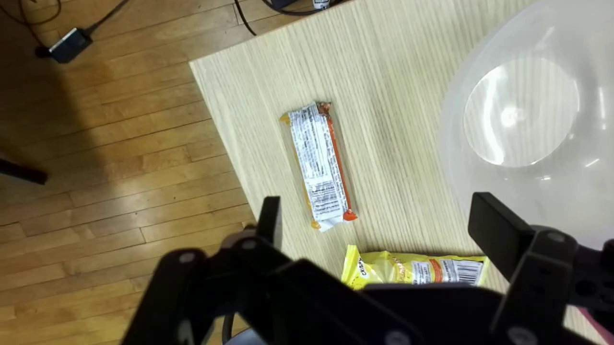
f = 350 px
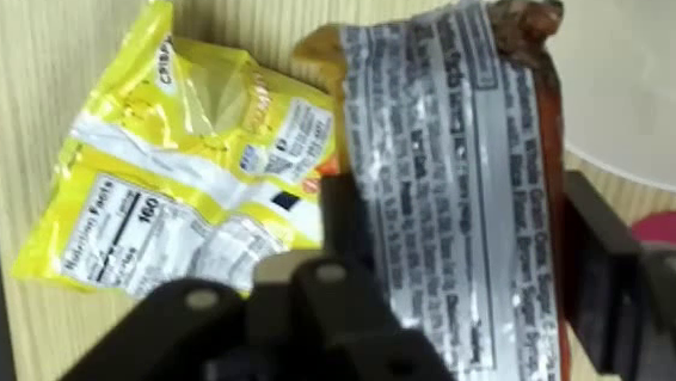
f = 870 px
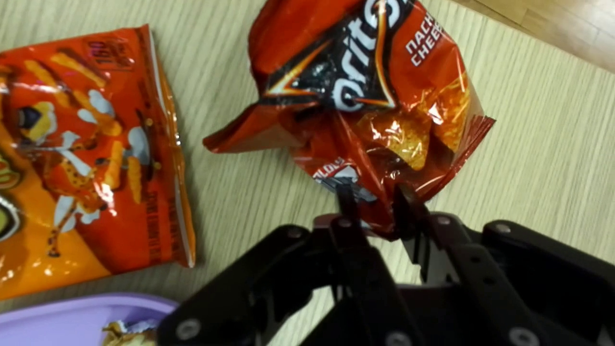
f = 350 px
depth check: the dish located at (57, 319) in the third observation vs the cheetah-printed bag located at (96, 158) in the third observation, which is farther The dish.
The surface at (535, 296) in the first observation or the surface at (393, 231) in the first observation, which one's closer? The surface at (535, 296) in the first observation.
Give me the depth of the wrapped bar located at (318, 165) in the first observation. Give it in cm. 32.1 centimetres.
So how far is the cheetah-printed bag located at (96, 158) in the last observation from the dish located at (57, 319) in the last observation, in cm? 8.8 centimetres.
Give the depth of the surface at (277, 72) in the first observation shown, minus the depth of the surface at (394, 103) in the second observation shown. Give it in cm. 16.8 centimetres.
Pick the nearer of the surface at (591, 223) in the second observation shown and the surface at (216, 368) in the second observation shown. The surface at (216, 368) in the second observation shown.
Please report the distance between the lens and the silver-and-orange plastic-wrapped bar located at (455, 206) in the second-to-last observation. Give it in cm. 15.5 centimetres.
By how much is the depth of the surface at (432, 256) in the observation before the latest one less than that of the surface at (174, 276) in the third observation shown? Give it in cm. 2.7 centimetres.
